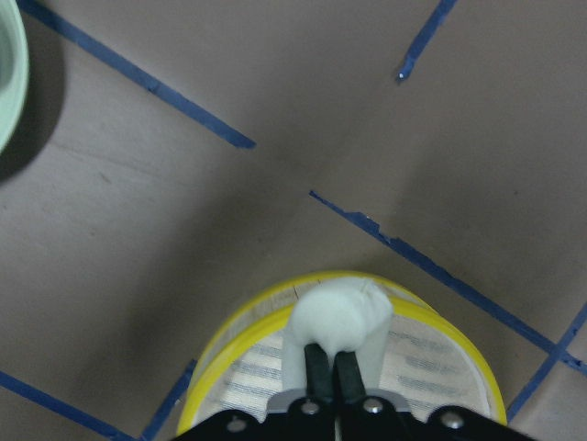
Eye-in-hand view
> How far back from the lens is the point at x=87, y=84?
I'd say 28.6 cm.
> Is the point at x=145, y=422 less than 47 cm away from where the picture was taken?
Yes
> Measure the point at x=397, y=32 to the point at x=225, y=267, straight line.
approx 20.9 cm
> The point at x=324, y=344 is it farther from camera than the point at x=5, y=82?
No
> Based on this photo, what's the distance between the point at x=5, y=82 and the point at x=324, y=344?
It's about 25.8 cm.
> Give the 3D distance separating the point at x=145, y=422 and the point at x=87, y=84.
My estimate is 24.8 cm.
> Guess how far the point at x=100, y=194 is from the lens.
The camera is 29.6 cm from the point at x=100, y=194.
